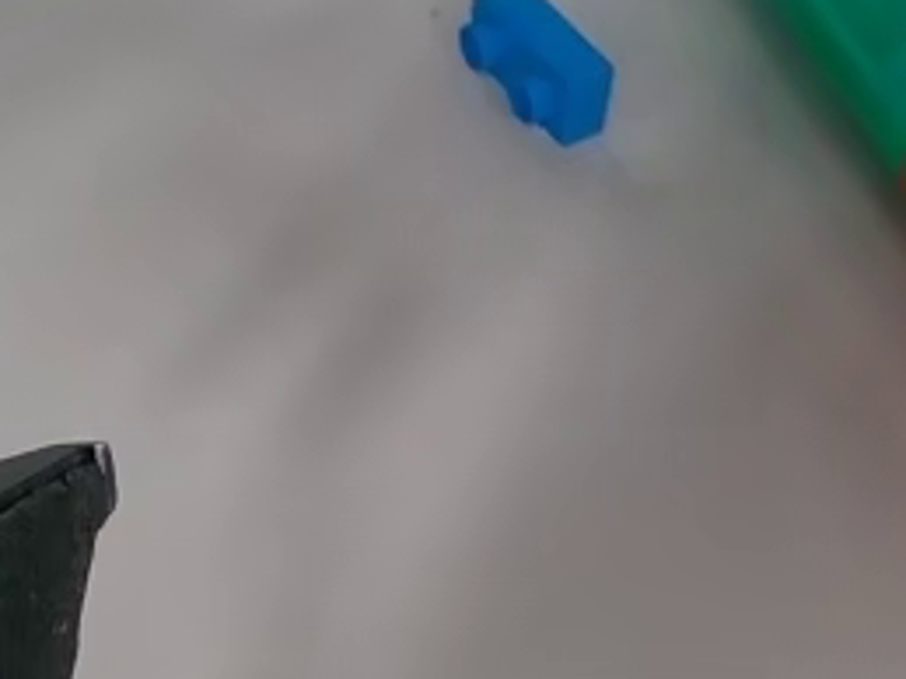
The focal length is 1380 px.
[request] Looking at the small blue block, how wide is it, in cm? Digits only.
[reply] 1.6
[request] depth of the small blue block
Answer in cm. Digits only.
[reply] 24.1
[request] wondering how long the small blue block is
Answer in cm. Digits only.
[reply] 3.3
